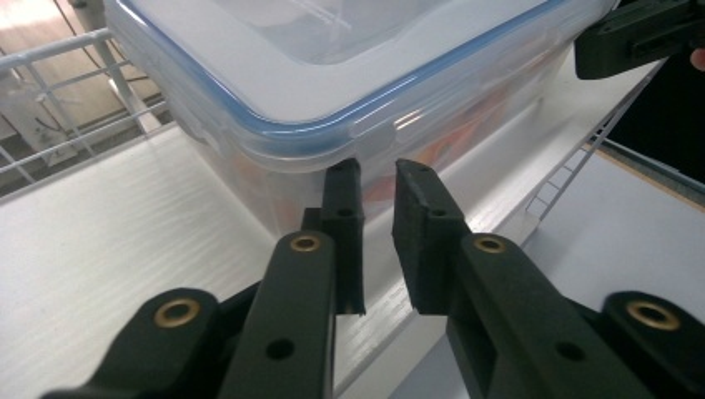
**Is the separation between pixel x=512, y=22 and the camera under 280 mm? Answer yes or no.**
Yes.

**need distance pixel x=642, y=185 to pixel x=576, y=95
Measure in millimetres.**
320 mm.

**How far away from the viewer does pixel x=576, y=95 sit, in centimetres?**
21.1 cm.

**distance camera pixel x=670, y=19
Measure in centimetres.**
15.7 cm.

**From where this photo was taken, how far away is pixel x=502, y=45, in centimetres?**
11.7 cm.

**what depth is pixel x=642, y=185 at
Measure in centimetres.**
43.7 cm.

